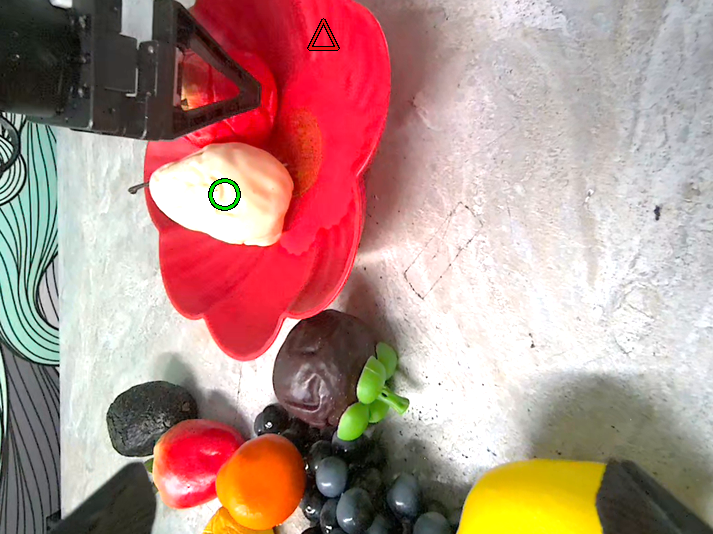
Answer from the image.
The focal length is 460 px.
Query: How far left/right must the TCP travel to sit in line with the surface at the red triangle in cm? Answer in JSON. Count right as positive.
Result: {"right_cm": -3.0}
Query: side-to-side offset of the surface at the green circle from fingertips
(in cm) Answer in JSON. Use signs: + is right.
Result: {"right_cm": -9.0}
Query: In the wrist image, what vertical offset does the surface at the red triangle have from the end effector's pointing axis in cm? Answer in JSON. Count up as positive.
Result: {"up_cm": 5.6}
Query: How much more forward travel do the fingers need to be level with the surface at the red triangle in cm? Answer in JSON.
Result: {"answer_cm": 26.3}
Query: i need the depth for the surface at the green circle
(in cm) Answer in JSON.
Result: {"answer_cm": 28.6}
